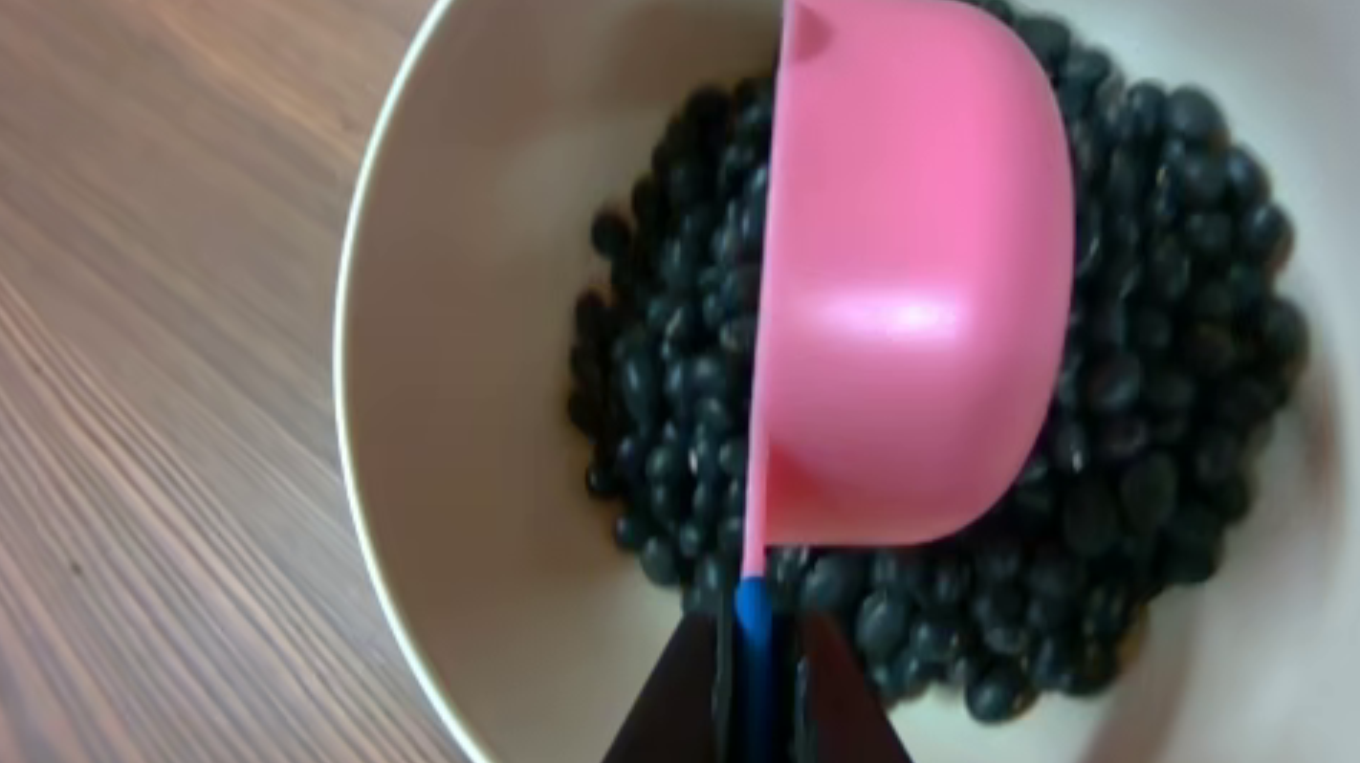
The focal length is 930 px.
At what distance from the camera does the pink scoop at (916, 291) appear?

9.3 centimetres

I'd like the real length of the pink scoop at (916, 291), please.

6.4 centimetres

